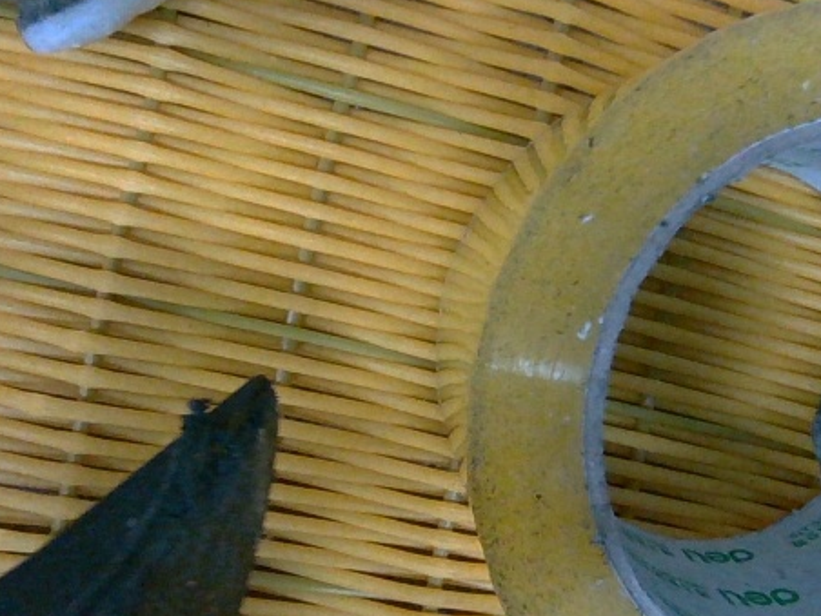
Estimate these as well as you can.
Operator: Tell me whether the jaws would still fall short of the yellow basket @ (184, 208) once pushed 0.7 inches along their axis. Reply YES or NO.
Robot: YES
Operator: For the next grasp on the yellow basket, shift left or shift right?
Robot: left
